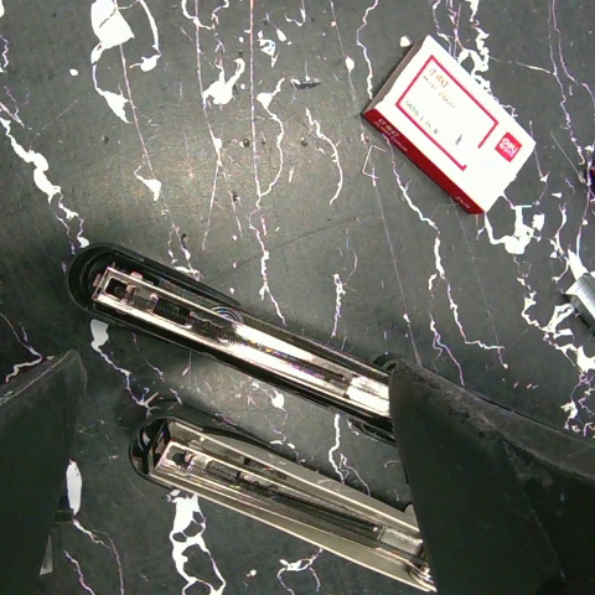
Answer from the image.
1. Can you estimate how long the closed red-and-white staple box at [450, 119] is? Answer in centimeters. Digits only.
7.0
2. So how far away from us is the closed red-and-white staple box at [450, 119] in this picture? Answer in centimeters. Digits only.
22.3
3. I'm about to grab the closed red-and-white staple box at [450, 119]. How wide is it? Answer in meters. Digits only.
0.041
